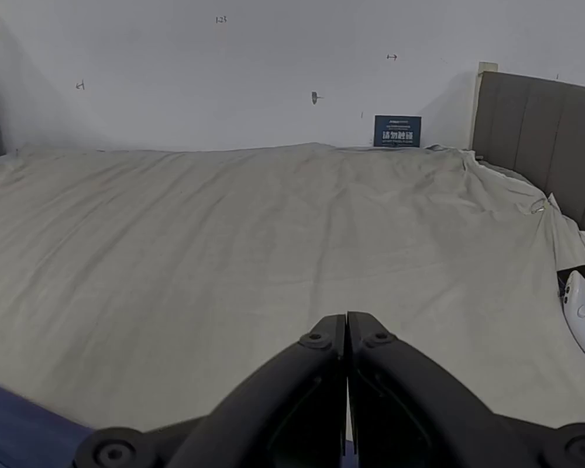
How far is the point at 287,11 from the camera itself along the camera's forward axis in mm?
946

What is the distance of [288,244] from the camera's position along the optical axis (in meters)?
0.58

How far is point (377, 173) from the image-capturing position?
860 mm

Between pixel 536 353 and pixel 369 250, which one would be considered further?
pixel 369 250

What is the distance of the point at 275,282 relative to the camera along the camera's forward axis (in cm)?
49.7

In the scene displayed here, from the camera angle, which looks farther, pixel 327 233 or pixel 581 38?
pixel 581 38

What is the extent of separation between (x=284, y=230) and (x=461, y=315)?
1.139 feet

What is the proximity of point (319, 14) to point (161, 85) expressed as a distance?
63.3 centimetres

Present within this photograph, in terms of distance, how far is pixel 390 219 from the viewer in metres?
0.63

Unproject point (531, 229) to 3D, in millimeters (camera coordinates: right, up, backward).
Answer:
(452, -8, -526)

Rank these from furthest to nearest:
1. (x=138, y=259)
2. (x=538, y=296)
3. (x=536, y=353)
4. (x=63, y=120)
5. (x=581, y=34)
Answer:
(x=63, y=120), (x=581, y=34), (x=138, y=259), (x=538, y=296), (x=536, y=353)

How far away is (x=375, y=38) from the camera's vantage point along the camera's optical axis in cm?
96.3

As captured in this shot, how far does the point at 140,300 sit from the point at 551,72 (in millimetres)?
1509

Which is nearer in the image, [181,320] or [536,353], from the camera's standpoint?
[536,353]

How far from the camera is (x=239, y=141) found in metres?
1.19

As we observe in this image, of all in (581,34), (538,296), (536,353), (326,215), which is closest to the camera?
(536,353)

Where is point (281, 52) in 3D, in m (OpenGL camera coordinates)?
(-0.057, 0.608, -1.019)

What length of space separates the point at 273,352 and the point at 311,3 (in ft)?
3.44

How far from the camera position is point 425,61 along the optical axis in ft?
3.23

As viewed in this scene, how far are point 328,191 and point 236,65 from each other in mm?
621

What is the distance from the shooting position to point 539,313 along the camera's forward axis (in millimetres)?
366

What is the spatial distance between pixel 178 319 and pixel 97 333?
11.8cm

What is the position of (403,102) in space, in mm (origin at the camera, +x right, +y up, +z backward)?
(388, 462, -1065)
